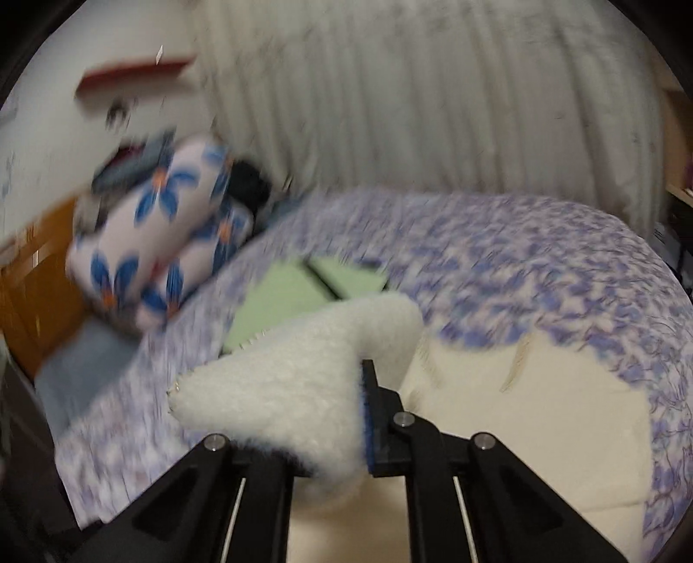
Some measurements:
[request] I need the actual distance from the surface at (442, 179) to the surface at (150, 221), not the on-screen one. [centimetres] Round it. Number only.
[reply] 117
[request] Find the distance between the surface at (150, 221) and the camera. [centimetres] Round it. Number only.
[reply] 53
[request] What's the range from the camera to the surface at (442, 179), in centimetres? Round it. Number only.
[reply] 110
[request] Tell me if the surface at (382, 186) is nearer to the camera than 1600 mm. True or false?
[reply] true
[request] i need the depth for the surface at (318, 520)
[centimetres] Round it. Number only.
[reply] 21
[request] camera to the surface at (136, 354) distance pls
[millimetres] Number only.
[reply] 507
